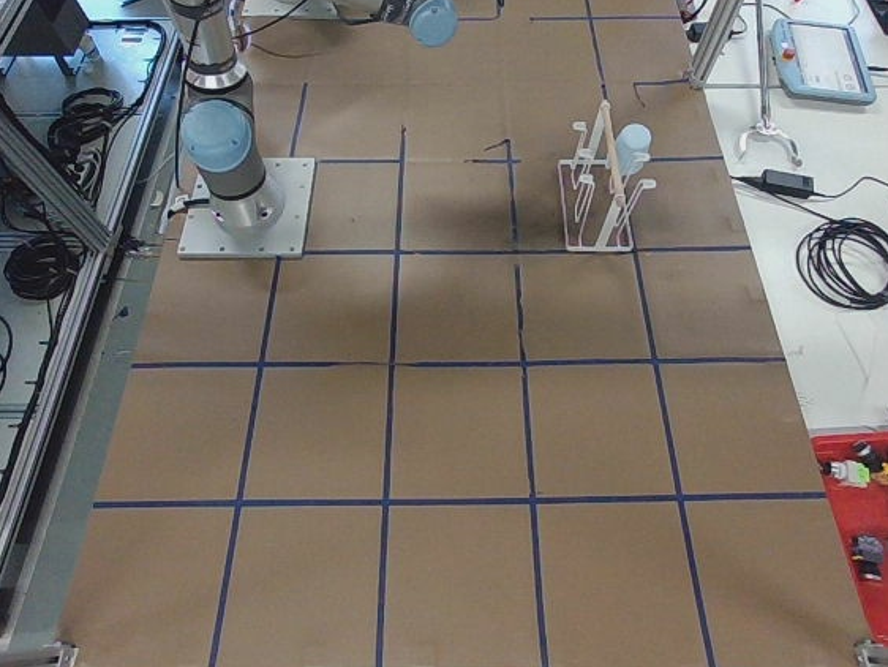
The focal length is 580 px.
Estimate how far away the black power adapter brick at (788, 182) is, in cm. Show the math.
Edges: (763, 179), (814, 186)
Physical span: about 11.8 cm
Span in the image = sqrt((814 - 763)^2 + (186 - 179)^2) = 51 px
Distance from the camera = focal length * physical span / span in the image = 580 * 11.8 / 51 = 134.2 cm
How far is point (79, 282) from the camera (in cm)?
191.3
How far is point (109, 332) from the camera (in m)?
1.986
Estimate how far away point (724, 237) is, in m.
1.187
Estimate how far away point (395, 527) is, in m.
0.928
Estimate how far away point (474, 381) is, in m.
1.045
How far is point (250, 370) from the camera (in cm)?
106.0
